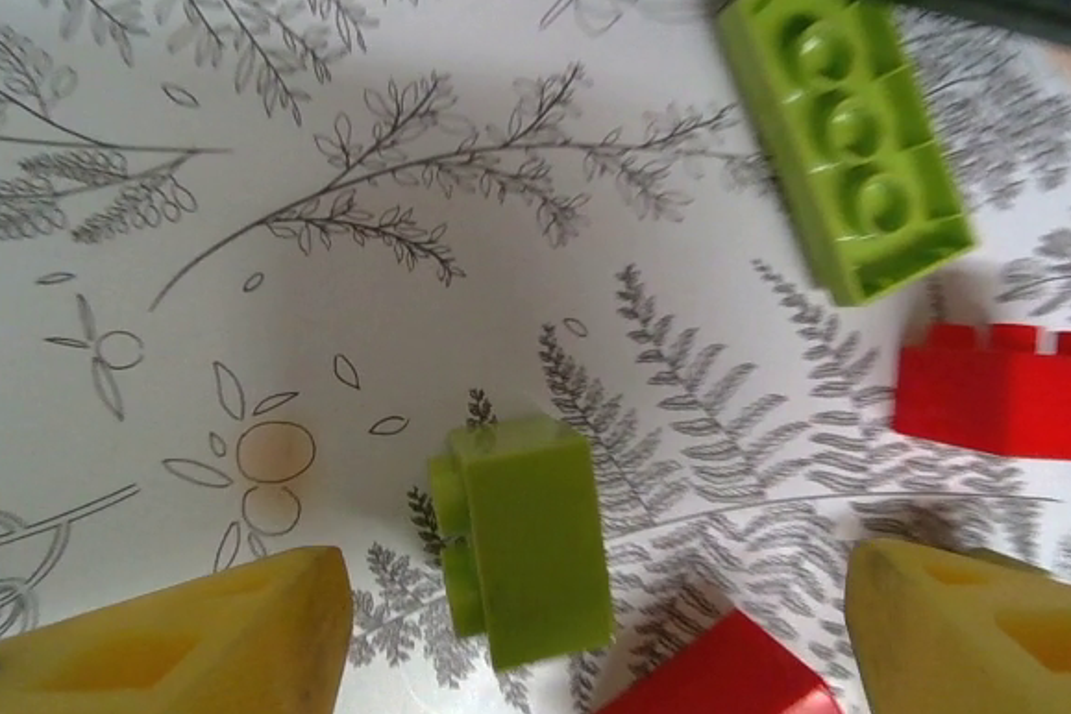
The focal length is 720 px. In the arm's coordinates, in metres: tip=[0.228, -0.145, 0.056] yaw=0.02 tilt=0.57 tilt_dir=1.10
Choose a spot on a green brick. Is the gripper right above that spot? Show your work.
Green brick: at (518, 542)
Spot straight below the gripper: (574, 550)
Error right in the image ~ -0.008 m
Error up in the image ~ 0.001 m
Image right, in the arm's axes = (cos(yaw), sin(yaw)) = (cos(0.02), sin(0.02)) = (1.000, 0.020)
Image up, in the arm's axes = (-sin(yaw), cos(yaw)) = (-0.020, 1.000)
Move = error right * image right + error up * image up = -0.008 * (1.000, 0.020) + 0.001 * (-0.020, 1.000) = (-0.008, 0.001) m
Target = tip + move = (0.228, -0.145) + (-0.008, 0.001) = (0.220, -0.144) m
Distance to move = sqrt((-0.008)**2 + 0.001**2) = 0.008 m
Lined up (within 0.02 m)? 0.008 < 0.02, so yes
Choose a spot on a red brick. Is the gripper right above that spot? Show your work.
Red brick: at (718, 700)
Spot straight below the gripper: (574, 550)
Error right in the image ~ 0.029 m
Error up in the image ~ -0.033 m
Image right, in the arm's axes = (cos(yaw), sin(yaw)) = (cos(0.02), sin(0.02)) = (1.000, 0.020)
Image up, in the arm's axes = (-sin(yaw), cos(yaw)) = (-0.020, 1.000)
Move = error right * image right + error up * image up = 0.029 * (1.000, 0.020) + (-0.033) * (-0.020, 1.000) = (0.030, -0.032) m
Target = tip + move = (0.228, -0.145) + (0.030, -0.032) = (0.258, -0.177) m
Distance to move = sqrt(0.030**2 + (-0.032)**2) = 0.044 m
Lined up (within 0.02 m)? 0.044 >= 0.02, so no
